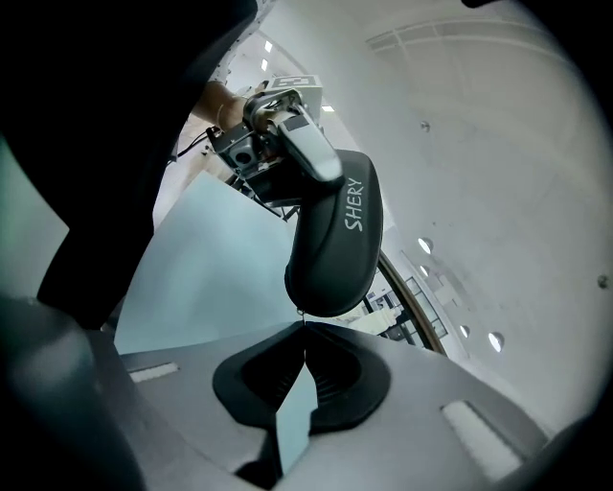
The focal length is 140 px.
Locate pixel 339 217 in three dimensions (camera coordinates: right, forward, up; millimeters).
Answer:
(24, 101, 23)

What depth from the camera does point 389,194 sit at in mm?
3740

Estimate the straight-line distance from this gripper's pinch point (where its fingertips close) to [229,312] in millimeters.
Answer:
195

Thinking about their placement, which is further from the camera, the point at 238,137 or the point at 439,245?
the point at 439,245

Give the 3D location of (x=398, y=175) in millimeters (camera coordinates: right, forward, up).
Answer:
(2417, 3165, 1951)

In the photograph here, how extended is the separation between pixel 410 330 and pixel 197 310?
8.426 meters

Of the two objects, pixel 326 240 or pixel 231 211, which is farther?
pixel 231 211

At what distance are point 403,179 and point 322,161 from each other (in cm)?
446.9

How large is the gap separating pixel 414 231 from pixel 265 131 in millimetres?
6082

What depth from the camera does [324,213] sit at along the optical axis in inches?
4.07

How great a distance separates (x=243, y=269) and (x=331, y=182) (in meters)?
0.297

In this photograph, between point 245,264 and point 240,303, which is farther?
point 245,264

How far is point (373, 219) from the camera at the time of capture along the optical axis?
104 millimetres

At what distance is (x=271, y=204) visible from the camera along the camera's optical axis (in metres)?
0.184

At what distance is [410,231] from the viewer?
4.734 metres

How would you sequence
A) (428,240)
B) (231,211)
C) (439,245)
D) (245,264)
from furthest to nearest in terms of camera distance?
(439,245) → (428,240) → (231,211) → (245,264)

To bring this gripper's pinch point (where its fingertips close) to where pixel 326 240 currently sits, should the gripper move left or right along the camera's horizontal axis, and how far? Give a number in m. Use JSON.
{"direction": "right", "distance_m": 0.020}

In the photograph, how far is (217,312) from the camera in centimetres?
21.7

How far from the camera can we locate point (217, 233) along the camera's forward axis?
329 mm

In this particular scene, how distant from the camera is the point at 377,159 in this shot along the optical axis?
2928 millimetres

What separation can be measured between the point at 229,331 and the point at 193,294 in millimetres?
86

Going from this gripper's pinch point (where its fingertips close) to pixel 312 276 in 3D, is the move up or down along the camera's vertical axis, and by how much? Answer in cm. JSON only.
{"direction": "up", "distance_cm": 3.5}

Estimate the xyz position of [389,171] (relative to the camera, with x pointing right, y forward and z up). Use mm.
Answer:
(2115, 3138, 2003)

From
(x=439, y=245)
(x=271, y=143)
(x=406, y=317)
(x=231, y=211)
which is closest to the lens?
(x=271, y=143)

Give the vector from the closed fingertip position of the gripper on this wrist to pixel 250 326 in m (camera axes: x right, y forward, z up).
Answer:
(-0.100, 0.141, -0.094)

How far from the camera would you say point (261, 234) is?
476 millimetres

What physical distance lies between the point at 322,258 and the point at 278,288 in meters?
0.309
